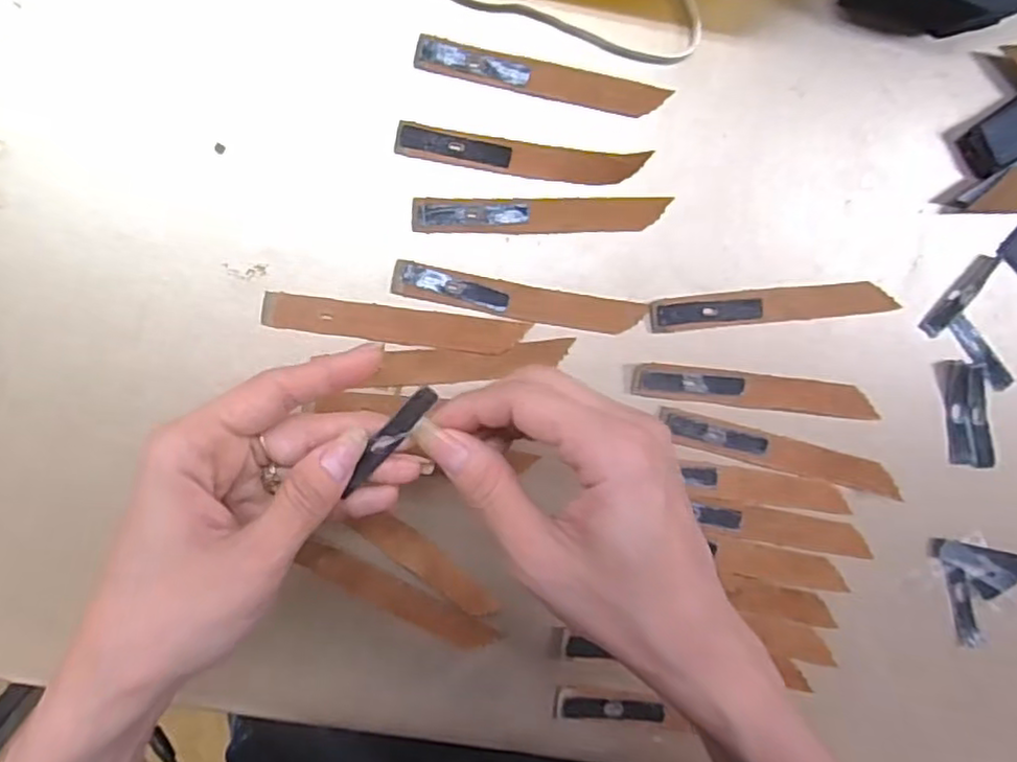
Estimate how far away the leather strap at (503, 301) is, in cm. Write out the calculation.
Edge pixels: (392, 278), (638, 322)
Physical size: about 12.0 cm
Size in pixels = sqrt((638 - 392)^2 + (322 - 278)^2) = 250 px
Focal length: about 690 px
Depth = focal length * physical size / size in pixels = 690 * 12.0 / 250 = 33.1 cm
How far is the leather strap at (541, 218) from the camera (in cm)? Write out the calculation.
Edge pixels: (411, 216), (660, 216)
Physical size: about 12.0 cm
Size in pixels = 660 - 411 = 249 px
Depth = focal length * physical size / size in pixels = 690 * 12.0 / 249 = 33.3 cm
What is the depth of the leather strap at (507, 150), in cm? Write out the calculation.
Edge pixels: (394, 140), (640, 169)
Physical size: about 11.9 cm
Size in pixels = sqrt((640 - 394)^2 + (169 - 140)^2) = 248 px
Depth = focal length * physical size / size in pixels = 690 * 11.9 / 248 = 33.1 cm
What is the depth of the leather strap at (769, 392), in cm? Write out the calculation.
Edge pixels: (629, 378), (872, 404)
Physical size: about 12.1 cm
Size in pixels = sqrt((872 - 629)^2 + (404 - 378)^2) = 244 px
Depth = focal length * physical size / size in pixels = 690 * 12.1 / 244 = 34.2 cm
